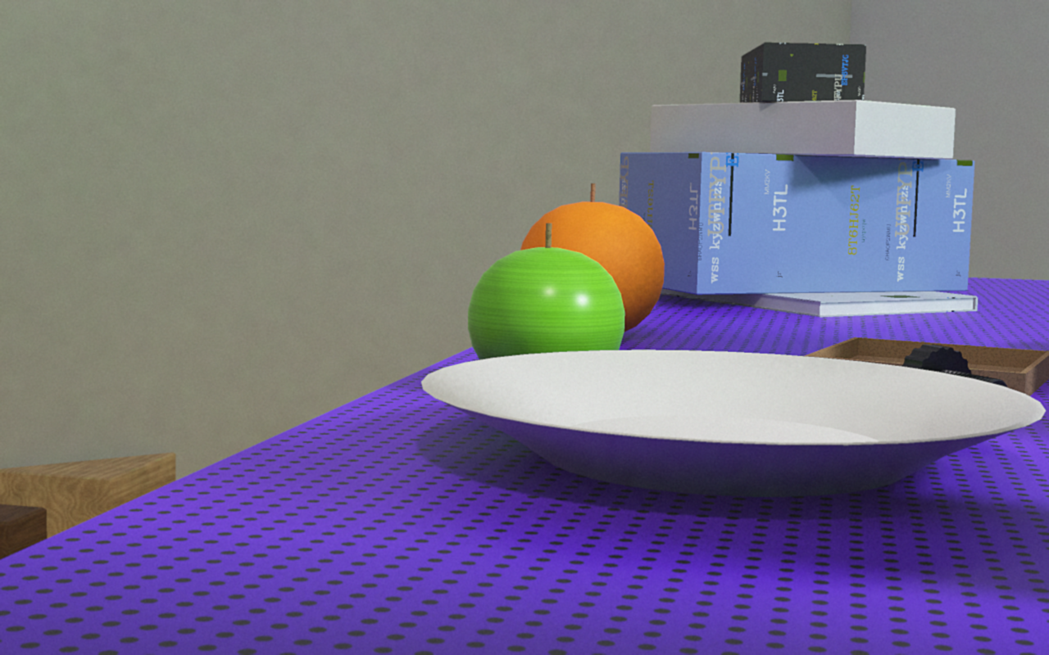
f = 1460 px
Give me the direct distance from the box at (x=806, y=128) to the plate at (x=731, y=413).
50.4 centimetres
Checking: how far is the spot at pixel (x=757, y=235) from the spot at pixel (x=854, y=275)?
Close to 8.6 centimetres.
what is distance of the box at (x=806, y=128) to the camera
About 99.0 centimetres.
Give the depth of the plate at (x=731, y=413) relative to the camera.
I'd say 52.9 centimetres.
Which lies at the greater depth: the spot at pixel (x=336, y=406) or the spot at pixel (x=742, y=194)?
the spot at pixel (x=336, y=406)
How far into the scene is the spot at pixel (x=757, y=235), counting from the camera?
The depth is 99.5 centimetres.
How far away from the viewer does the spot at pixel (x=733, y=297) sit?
Approximately 103.2 centimetres.
